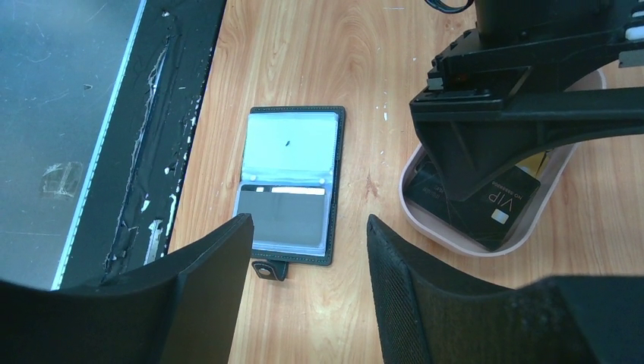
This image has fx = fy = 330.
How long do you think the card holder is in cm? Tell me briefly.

I'd put the card holder at 17.4 centimetres.

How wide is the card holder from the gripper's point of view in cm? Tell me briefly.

Roughly 9.7 centimetres.

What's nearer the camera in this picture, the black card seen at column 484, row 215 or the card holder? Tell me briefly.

The black card, I think.

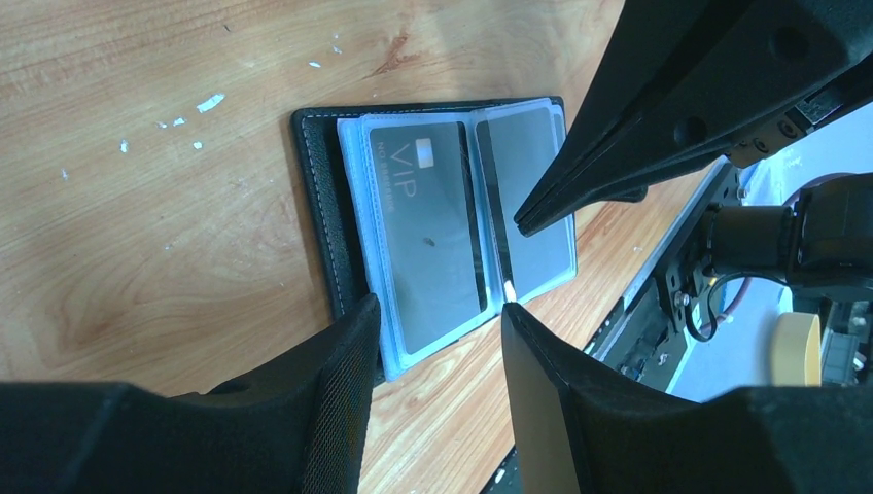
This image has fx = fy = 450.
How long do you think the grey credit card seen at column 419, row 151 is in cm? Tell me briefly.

I'd put the grey credit card seen at column 419, row 151 at 8.5 centimetres.

